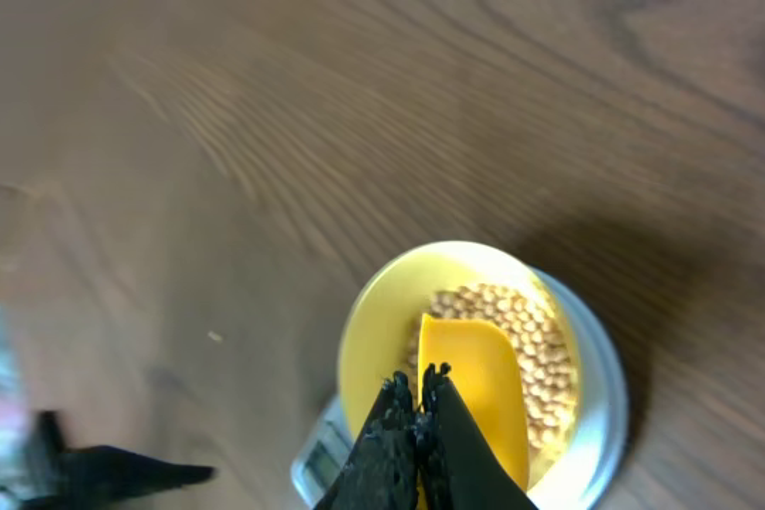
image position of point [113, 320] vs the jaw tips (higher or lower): higher
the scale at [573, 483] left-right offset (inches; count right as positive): 3.1
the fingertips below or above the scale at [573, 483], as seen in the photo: above
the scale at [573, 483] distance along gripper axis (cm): 7.7
